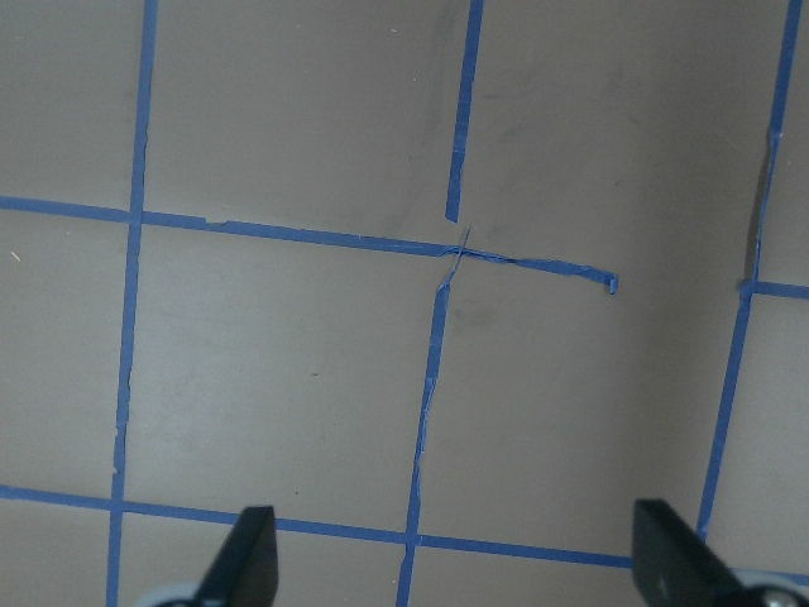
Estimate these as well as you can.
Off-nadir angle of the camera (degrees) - 6 degrees
